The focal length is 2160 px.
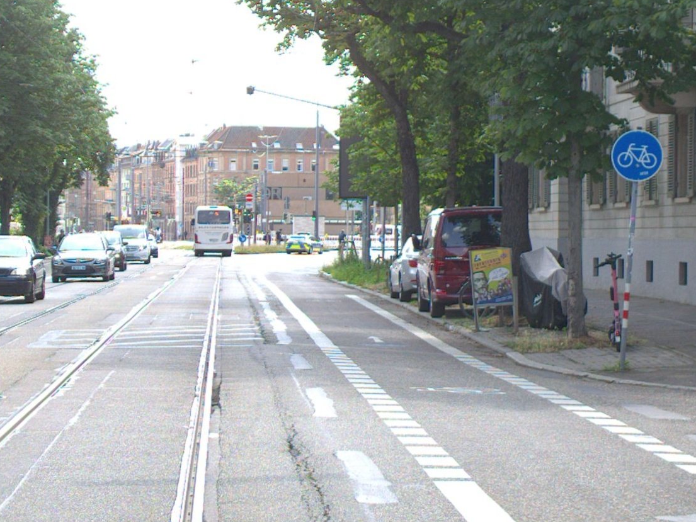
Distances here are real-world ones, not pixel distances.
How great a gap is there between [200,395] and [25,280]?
80.0ft

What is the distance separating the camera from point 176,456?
14.4 m

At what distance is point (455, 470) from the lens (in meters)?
13.8

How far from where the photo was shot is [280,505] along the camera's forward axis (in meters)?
11.9

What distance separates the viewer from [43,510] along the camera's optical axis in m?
11.6

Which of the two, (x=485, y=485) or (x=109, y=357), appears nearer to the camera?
(x=485, y=485)

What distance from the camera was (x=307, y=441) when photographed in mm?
15632

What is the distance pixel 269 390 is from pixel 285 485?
7.47 metres

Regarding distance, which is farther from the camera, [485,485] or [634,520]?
[485,485]

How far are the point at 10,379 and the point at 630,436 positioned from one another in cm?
731

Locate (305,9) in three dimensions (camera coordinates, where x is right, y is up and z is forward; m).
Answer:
(-0.98, 5.75, 49.61)

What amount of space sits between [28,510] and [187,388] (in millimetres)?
9198

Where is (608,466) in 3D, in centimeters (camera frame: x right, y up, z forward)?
(171, -134, 1433)

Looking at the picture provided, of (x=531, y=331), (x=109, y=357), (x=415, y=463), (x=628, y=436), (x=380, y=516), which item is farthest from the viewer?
(x=531, y=331)

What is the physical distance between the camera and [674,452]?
15434mm

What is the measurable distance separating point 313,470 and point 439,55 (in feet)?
103

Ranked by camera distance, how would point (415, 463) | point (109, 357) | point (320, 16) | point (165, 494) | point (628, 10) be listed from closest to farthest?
point (165, 494), point (415, 463), point (109, 357), point (628, 10), point (320, 16)

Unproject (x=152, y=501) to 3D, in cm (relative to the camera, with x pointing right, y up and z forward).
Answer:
(-110, -134, 1203)

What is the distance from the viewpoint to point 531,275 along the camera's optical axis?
34.1 meters

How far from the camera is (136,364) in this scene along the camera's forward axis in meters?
24.1

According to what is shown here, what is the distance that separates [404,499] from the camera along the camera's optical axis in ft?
40.7

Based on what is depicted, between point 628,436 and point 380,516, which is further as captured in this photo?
point 628,436

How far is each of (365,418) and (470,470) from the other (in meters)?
3.82
